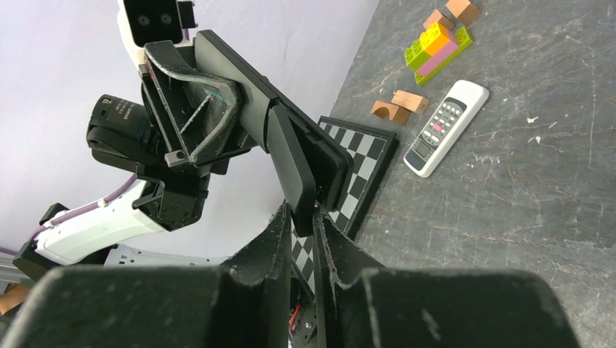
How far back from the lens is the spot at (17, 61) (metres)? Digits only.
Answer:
0.619
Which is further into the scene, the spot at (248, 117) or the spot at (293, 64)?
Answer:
spot at (293, 64)
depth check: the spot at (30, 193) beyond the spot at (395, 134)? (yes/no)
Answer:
yes
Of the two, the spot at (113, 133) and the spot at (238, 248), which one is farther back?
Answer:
spot at (238, 248)
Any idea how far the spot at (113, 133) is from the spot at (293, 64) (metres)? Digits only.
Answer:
0.580
